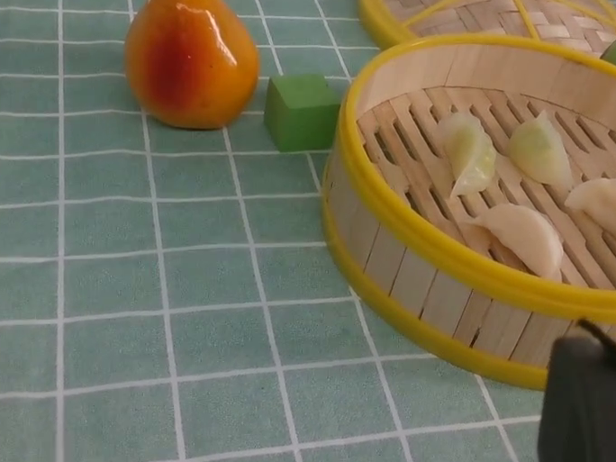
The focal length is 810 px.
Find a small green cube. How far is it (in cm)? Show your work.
Position in the image: (301, 111)
Opposite edges: (302, 75), (302, 150)
Size in pixels = 150 - 75 = 75 px
Actual size ≈ 4.7 cm
Depth = focal length · actual size / size in pixels = 810 · 4.7 / 75 = 50.8 cm
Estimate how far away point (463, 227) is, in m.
0.42
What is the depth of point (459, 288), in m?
0.37
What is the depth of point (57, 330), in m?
0.37
